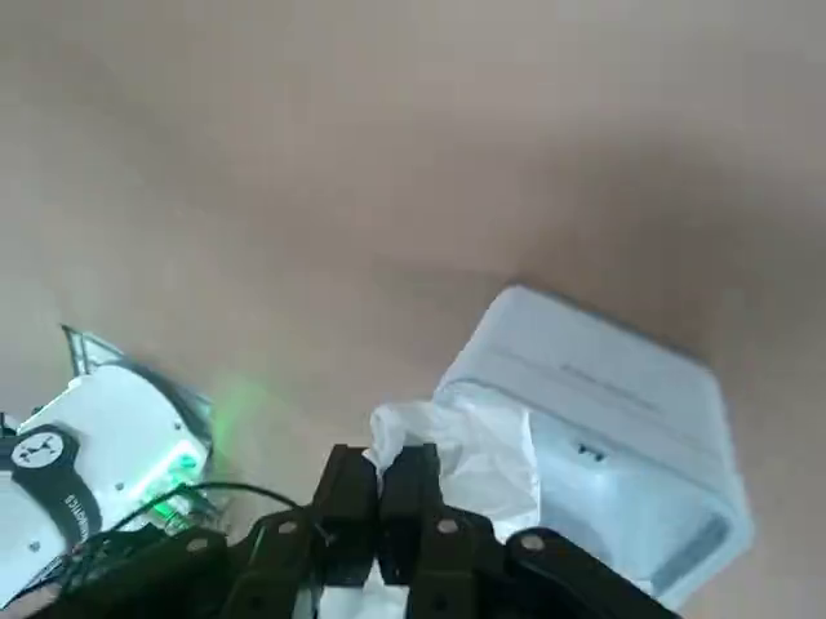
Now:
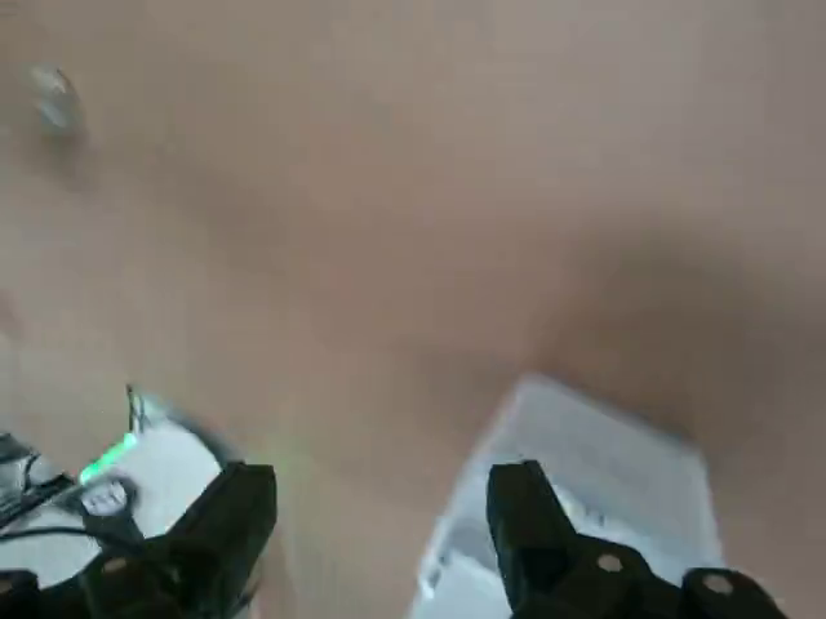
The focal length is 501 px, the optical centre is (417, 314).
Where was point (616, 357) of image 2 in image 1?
[615, 256]
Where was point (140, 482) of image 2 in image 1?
[77, 430]
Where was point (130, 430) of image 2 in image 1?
[76, 375]
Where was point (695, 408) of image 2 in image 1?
[711, 314]
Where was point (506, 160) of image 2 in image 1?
out of view
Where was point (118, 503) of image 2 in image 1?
[52, 452]
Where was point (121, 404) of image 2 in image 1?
[59, 347]
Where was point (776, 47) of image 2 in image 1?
out of view
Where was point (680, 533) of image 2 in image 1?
[696, 465]
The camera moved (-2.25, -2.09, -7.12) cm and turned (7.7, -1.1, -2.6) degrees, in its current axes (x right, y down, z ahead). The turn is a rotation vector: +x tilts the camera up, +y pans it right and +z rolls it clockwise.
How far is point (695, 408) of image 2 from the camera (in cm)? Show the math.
In image 1: (711, 314)
Lens distortion: small
Corrected for the turn = (711, 314) rotated by (-7.7, 1.1, 2.6) degrees = (726, 396)
Shift in x = 726 - 695 = 31 px
Pixels from centre = 726 - 417 = 309 px
Depth = (focal length * move right - pixels from centre * move ahead) / shift = (501 * (-2.25) - 309 * (-7.12)) / 31 = (-1127.25 - (-2200.08)) / 31 = 1072.83 / 31 = 34.6 cm
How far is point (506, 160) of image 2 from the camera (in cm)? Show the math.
In image 1: out of view, so can't triangulate
Estimated depth ≈ 34.7 cm
